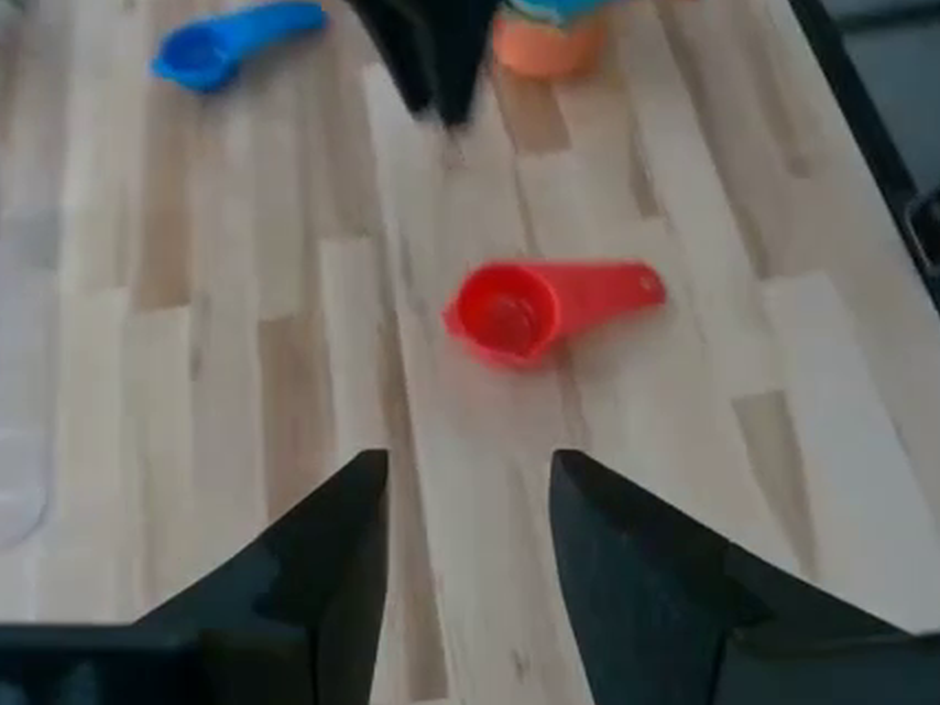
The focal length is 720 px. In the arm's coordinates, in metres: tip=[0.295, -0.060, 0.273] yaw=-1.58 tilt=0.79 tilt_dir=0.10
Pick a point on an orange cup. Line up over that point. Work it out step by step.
Orange cup: pixel (544, 40)
Where the gripper would land: (495, 630)
Offset right in the image ≈ 0.050 m
Offset up in the image ≈ 0.360 m
Image right, in the arm's axes = (cos(yaw), sin(yaw)) = (cos(-1.58), sin(-1.58)) = (-0.009, -1.000)
Image up, in the arm's axes = (-sin(yaw), cos(yaw)) = (1.000, -0.009)
Move = offset right × image right + offset up × image up = 0.050 × (-0.009, -1.000) + 0.360 × (1.000, -0.009) = (0.360, -0.053) m
New position = tip + move = (0.295, -0.060) + (0.360, -0.053) = (0.655, -0.113) m
Length of the move = √(0.360² + (-0.053)²) = 0.364 m
Lined up to begin with (within 0.02 m)? 0.364 ≥ 0.02, so no
